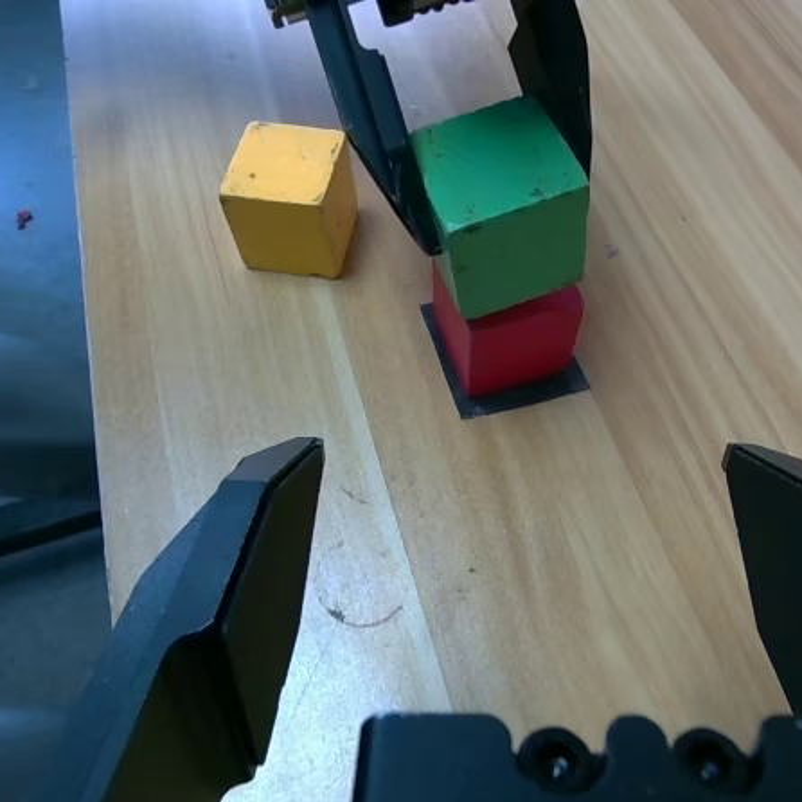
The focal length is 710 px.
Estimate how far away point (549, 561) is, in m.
0.23
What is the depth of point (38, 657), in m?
0.91
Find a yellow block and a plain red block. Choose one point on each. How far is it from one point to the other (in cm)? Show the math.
Yellow block: pixel (290, 195), depth ≈ 24.9 cm
Plain red block: pixel (511, 342), depth ≈ 23.3 cm
Difference across the image ≈ 9.3 cm
Depth difference = 24.9 - 23.3 = 1.6 cm
Total distance = √(difference across the image² + depth difference²) = √(9.3² + 1.6²) = 9.4 cm
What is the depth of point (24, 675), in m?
0.90
